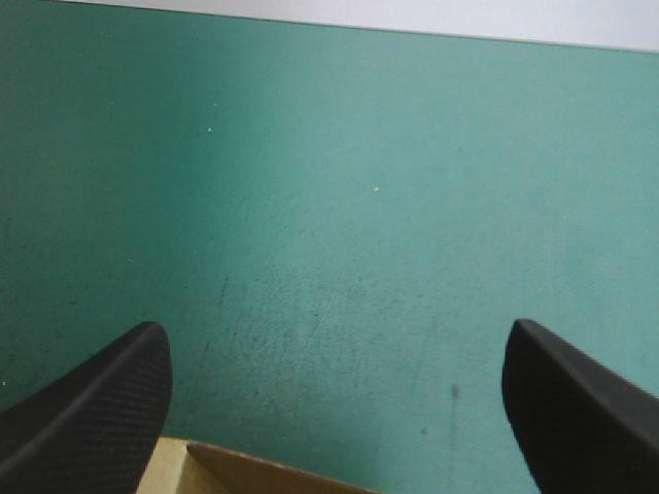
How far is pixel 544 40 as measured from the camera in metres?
0.515

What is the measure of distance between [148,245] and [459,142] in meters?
0.291

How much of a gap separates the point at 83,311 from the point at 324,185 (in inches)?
8.82

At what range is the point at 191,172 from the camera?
46.1 centimetres

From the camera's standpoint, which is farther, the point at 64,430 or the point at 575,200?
the point at 575,200

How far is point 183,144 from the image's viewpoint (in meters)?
0.472

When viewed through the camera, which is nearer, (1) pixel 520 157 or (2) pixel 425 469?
(2) pixel 425 469

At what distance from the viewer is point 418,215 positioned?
1.449 feet

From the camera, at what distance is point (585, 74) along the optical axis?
1.633 feet

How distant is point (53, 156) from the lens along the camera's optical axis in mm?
466

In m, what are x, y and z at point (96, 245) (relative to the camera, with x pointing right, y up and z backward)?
(-0.197, -0.019, -0.434)

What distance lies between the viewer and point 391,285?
16.43 inches

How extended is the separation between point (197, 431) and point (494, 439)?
21.7 cm

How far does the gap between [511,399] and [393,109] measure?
397 millimetres

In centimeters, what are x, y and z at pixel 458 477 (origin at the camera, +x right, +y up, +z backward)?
(9.2, -17.9, -36.2)

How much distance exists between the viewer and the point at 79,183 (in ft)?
1.497

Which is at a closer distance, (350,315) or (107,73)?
(350,315)

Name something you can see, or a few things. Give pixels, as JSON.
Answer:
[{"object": "box", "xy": [238, 477]}]
